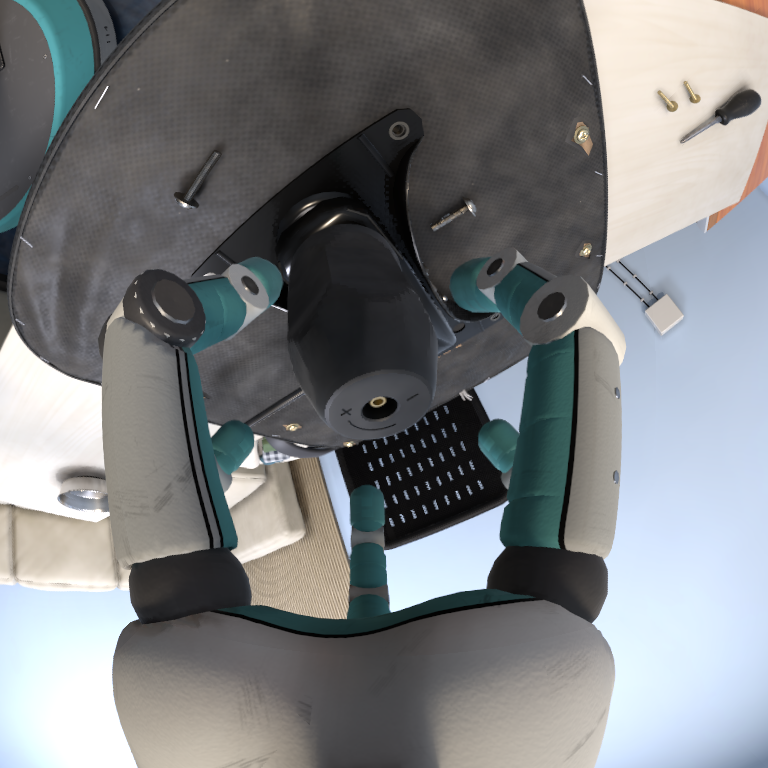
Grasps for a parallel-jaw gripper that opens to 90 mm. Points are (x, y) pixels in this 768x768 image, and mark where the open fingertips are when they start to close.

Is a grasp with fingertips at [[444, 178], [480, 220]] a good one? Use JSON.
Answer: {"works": true}

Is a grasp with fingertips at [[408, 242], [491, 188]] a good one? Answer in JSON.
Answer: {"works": false, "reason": "blocked"}

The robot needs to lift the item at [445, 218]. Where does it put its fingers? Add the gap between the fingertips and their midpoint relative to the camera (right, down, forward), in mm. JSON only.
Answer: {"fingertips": [[444, 201], [461, 218]], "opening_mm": 23, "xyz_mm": [51, -127, 227]}

